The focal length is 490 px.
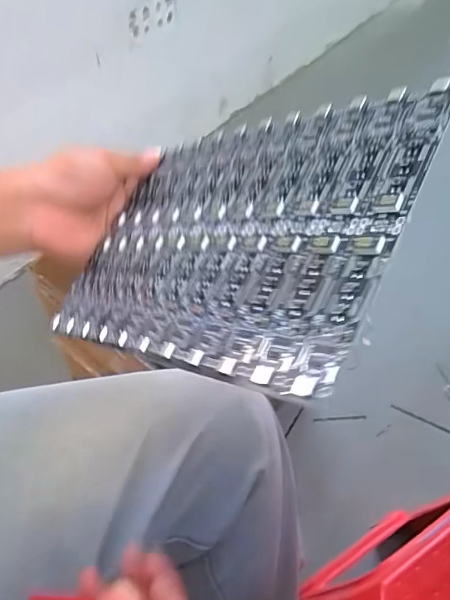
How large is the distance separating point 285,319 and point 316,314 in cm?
1.6

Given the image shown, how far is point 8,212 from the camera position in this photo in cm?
35.4

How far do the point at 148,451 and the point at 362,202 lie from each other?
27.2 centimetres

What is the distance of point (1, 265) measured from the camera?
1194 millimetres

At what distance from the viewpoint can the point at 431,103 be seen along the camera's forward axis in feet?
0.876

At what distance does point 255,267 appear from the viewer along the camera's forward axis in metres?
0.273

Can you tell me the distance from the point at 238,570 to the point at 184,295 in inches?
12.82

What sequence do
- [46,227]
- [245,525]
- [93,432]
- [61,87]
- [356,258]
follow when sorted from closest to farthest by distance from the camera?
1. [356,258]
2. [46,227]
3. [93,432]
4. [245,525]
5. [61,87]

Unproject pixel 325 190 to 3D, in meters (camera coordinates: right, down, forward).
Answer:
(0.054, -0.059, 0.275)

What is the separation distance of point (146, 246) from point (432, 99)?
19.8cm

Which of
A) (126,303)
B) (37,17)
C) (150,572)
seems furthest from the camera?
(37,17)

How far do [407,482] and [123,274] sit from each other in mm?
921

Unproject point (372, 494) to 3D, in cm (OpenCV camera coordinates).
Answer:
(32.2, 42.7, 104.1)

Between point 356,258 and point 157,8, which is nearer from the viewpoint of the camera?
point 356,258

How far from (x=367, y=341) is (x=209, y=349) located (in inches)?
40.20

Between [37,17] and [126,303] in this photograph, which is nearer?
[126,303]

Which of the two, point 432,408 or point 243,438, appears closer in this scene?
point 243,438

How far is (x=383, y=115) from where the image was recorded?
0.283 meters

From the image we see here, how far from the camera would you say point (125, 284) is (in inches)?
13.55

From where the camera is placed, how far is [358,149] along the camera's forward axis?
0.280 m

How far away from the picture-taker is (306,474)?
41.93 inches

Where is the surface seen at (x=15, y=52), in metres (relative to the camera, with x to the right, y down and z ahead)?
(-0.492, -0.573, 1.171)

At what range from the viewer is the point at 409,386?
1.136m
